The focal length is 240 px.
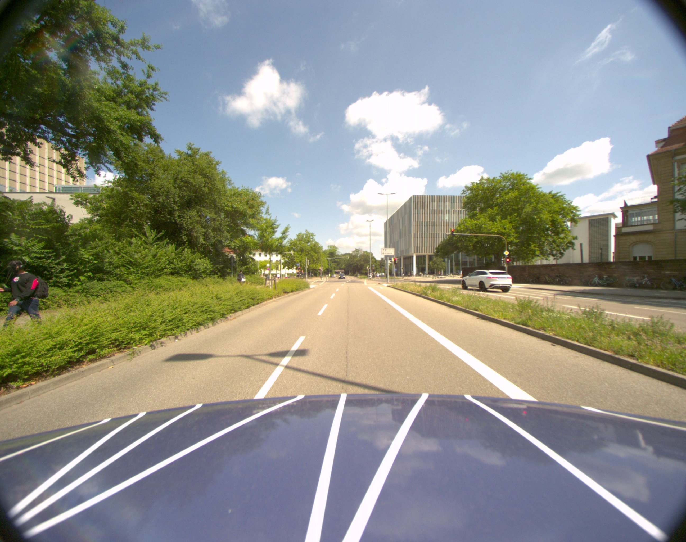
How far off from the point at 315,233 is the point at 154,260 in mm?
50146

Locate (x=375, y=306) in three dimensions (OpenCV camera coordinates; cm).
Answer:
(146, 155, 1143)

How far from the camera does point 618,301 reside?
13829mm

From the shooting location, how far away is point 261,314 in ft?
32.5

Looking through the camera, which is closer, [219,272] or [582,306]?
[582,306]

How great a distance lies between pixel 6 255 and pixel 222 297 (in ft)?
24.0

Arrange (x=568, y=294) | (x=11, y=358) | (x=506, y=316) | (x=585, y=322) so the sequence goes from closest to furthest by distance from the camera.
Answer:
(x=11, y=358) < (x=585, y=322) < (x=506, y=316) < (x=568, y=294)

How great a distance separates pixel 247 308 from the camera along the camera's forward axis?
962 centimetres

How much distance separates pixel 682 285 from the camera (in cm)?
1702

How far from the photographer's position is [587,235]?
2006 inches

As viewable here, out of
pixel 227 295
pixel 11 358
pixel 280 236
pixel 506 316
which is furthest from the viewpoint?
pixel 280 236

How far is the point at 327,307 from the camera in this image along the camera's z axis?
11582 mm

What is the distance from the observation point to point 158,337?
17.5 ft

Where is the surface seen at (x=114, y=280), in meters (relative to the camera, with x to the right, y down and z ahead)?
(-11.01, 0.35, 11.56)

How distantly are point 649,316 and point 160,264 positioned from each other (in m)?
24.2

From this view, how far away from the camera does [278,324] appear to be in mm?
7999

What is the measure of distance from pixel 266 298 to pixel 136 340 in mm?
7375

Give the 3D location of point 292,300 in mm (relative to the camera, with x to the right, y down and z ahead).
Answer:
(-3252, 1645, 14938)

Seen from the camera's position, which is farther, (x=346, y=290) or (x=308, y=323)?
(x=346, y=290)

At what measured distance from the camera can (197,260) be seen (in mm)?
19367

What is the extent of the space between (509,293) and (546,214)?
18981 mm

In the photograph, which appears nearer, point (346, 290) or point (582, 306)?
point (582, 306)

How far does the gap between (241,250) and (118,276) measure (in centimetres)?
1738
